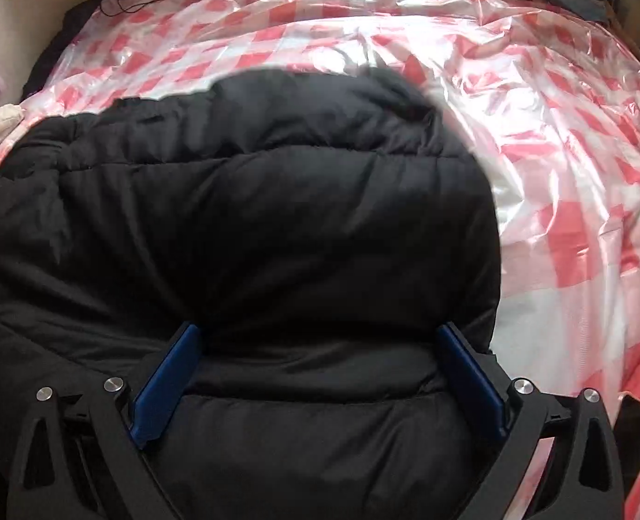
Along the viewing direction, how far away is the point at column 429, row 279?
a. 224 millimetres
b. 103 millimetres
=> b
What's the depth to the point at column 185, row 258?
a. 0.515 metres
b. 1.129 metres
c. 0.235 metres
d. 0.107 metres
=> d
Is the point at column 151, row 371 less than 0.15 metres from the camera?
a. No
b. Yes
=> b
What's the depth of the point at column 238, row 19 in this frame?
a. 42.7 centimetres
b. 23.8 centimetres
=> a
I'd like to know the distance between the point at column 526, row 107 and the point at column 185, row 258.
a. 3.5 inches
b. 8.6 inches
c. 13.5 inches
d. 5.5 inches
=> c
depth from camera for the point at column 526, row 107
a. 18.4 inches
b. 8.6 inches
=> b
